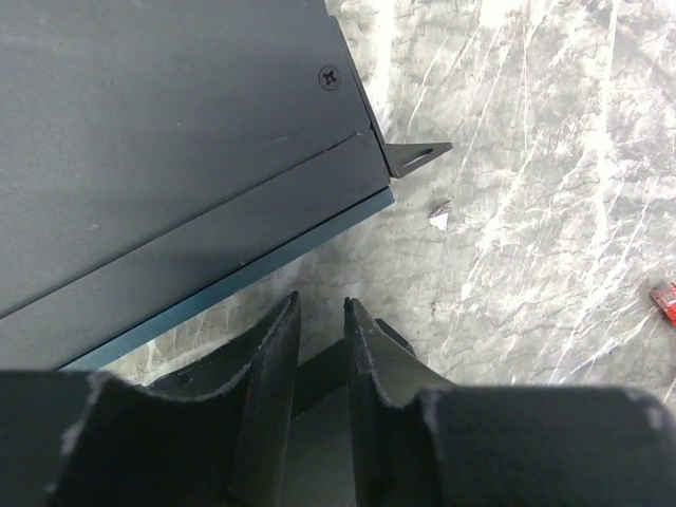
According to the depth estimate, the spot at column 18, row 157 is 3.1 inches from the camera.
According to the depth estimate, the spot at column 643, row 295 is 8.8 inches from the camera.
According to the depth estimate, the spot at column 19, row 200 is 3.2 inches from the camera.
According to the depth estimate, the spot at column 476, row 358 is 7.5 inches from the camera.
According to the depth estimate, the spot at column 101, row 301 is 3.5 inches from the camera.
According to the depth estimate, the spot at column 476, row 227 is 6.8 inches from the camera.
